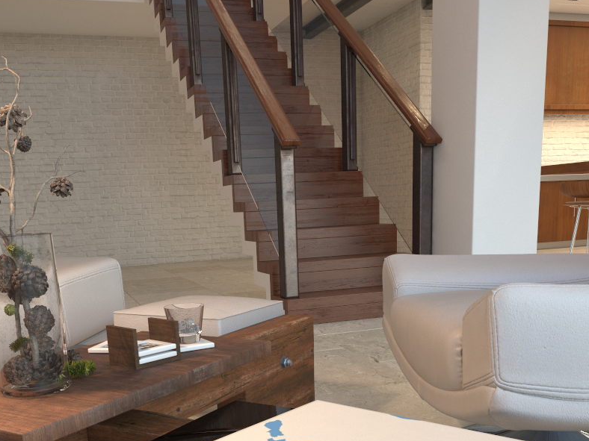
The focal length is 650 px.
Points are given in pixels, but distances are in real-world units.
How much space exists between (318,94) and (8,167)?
15.1ft

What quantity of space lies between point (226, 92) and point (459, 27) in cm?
160

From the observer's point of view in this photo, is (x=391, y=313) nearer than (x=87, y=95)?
Yes

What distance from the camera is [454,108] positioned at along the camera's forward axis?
3962mm

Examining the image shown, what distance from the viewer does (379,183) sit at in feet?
15.4

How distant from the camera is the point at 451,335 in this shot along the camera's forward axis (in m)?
1.38

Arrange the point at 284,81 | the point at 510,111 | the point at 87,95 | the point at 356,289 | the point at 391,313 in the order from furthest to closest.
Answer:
the point at 87,95
the point at 284,81
the point at 356,289
the point at 510,111
the point at 391,313

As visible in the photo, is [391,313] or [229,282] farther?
[229,282]

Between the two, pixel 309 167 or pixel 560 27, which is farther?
pixel 560 27

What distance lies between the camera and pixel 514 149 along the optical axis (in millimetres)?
3875

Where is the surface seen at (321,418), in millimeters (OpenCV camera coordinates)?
(38, 271, 871)

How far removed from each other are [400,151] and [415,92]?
14.7ft

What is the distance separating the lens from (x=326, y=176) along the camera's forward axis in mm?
4938

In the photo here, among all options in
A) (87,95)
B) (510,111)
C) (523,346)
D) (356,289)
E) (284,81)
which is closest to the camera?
(523,346)

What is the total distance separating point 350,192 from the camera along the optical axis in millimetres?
5010

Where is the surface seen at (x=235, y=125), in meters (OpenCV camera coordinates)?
(-0.41, -0.64, 4.74)

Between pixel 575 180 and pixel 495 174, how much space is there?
17.9ft

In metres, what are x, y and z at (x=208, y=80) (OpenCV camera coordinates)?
(-0.66, -1.05, 5.35)

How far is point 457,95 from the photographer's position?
3.94 metres

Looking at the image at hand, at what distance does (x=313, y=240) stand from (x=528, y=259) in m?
2.39

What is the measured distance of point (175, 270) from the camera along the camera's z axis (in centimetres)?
782

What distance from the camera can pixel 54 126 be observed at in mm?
8508

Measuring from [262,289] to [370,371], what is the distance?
299 centimetres
